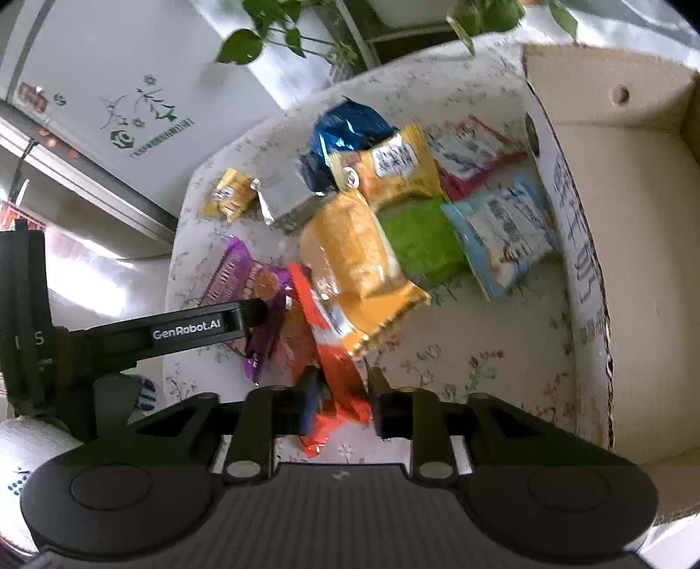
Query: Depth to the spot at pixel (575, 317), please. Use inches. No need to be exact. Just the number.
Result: 6
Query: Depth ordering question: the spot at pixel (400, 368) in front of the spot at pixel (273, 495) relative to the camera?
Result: no
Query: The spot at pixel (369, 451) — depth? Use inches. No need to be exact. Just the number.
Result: 8
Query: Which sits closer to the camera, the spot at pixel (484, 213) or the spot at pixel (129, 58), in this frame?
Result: spot at pixel (484, 213)
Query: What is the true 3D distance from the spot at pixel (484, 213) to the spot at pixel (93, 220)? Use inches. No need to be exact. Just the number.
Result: 37
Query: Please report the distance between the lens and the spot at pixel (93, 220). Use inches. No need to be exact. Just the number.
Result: 27
